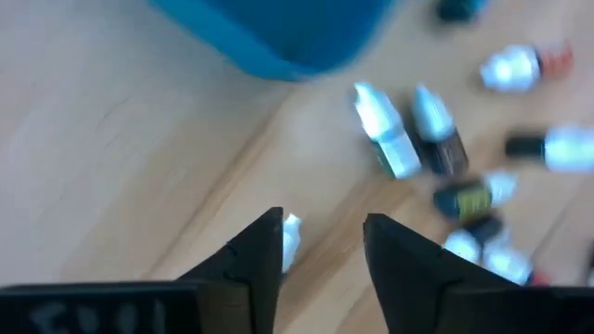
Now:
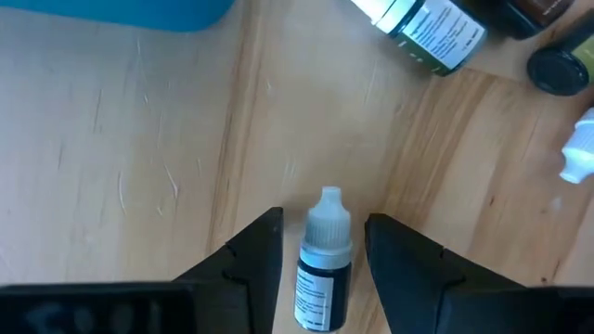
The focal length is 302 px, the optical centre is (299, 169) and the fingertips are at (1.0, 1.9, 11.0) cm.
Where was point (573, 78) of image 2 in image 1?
[453, 210]
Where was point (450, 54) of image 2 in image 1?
[398, 169]
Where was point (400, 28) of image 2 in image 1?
[378, 140]
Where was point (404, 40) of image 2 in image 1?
[378, 148]
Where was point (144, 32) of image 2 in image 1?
[223, 60]
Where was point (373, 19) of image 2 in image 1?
[364, 124]
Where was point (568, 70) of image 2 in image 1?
[452, 204]
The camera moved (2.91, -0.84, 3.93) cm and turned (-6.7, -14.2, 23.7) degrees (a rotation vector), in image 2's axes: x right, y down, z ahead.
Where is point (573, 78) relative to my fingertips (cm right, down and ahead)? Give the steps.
Match in image 1: (453, 210)
Lens distortion: small
Without the rotation = (453, 210) rotated by (6.7, 14.2, -23.7) degrees = (559, 85)
Parallax in x = 559 - 573 = -14 px
Pixels from centre = 559 - 299 = 260 px
Depth = (focal length * move right - pixels from centre * move ahead) / parallax = (302 * 2.91 - 260 * 3.93) / (-14) = (878.82 - 1021.8) / (-14) = -142.98 / (-14) = 10.2 cm
Right of the camera = (x - centre x) * depth / focal length = (573 - 299) * 10.2 / 302 = 9.3 cm
Down from the camera = (y - centre y) * depth / focal length = (78 - 169) * 10.2 / 302 = -3.1 cm
Offset = (right, down, depth) - fingertips = (9.3, -3.1, 10.2) - (1.0, 1.9, 11.0) = (8.3, -5.0, -0.8) cm
Between the fingers? no
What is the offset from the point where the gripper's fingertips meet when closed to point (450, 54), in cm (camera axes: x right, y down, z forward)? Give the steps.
Match in image 1: (398, 169)
Lens distortion: small
Without the rotation = (398, 169) rotated by (6.7, 14.2, -23.7) degrees = (473, 70)
Parallax in x = 473 - 450 = 23 px
Pixels from centre = 473 - 299 = 174 px
Depth = (focal length * move right - pixels from centre * move ahead) / parallax = (302 * 2.91 - 174 * 3.93) / 23 = (878.82 - 683.82) / 23 = 195 / 23 = 8.5 cm
Right of the camera = (x - centre x) * depth / focal length = (450 - 299) * 8.5 / 302 = 4.2 cm
Down from the camera = (y - centre y) * depth / focal length = (54 - 169) * 8.5 / 302 = -3.2 cm
Offset = (right, down, depth) - fingertips = (4.2, -3.2, 8.5) - (1.0, 1.9, 11.0) = (3.2, -5.1, -2.5) cm
Between the fingers? no
